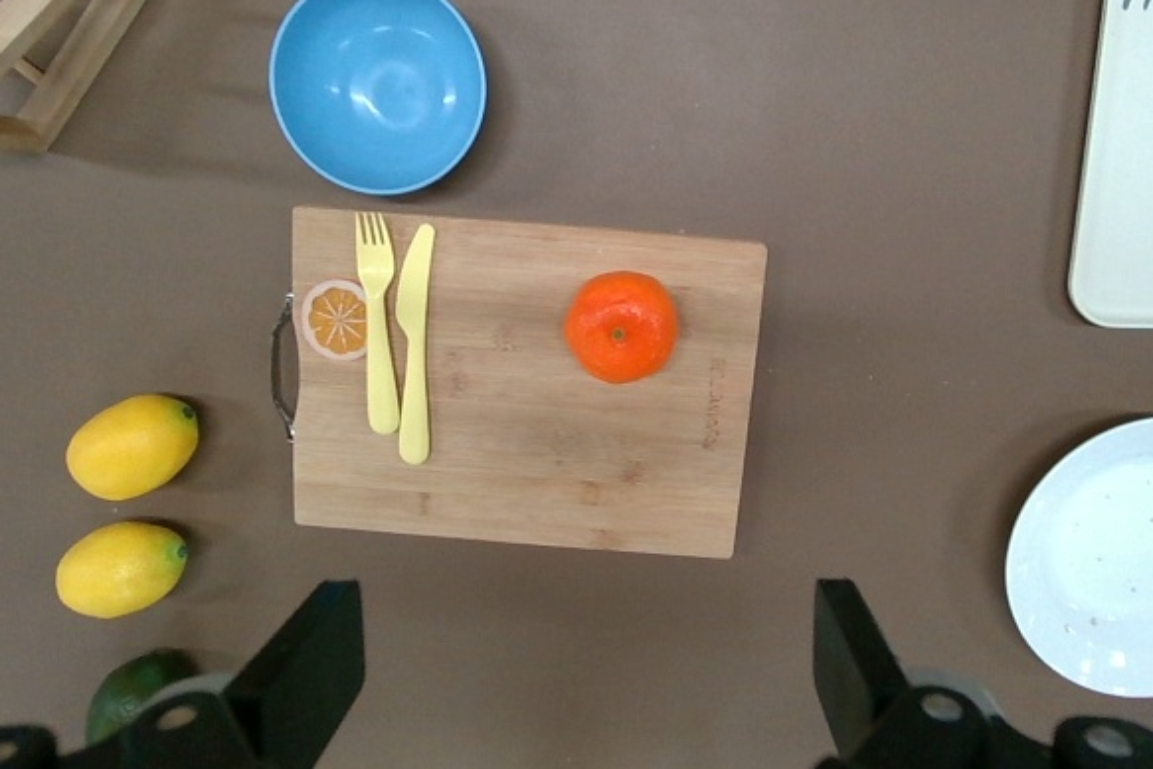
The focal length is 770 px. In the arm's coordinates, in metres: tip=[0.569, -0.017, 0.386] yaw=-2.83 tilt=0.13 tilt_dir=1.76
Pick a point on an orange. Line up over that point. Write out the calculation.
Orange: pixel (621, 319)
Spot straight below the gripper: (630, 294)
Gap right in the image ≈ -0.006 m
Gap up in the image ≈ -0.015 m
Image right, in the arm's axes = (cos(yaw), sin(yaw)) = (cos(-2.83), sin(-2.83)) = (-0.952, -0.307)
Image up, in the arm's axes = (-sin(yaw), cos(yaw)) = (0.307, -0.952)
Move = gap right * image right + gap up * image up = -0.006 * (-0.952, -0.307) + (-0.015) * (0.307, -0.952) = (0.001, 0.016) m
New position = tip + move = (0.569, -0.017) + (0.001, 0.016) = (0.570, -0.001) m
Distance to move = sqrt(0.001^2 + 0.016^2) = 0.016 m
Lined up before moving (within 0.02 m)? 0.016 < 0.02, so yes
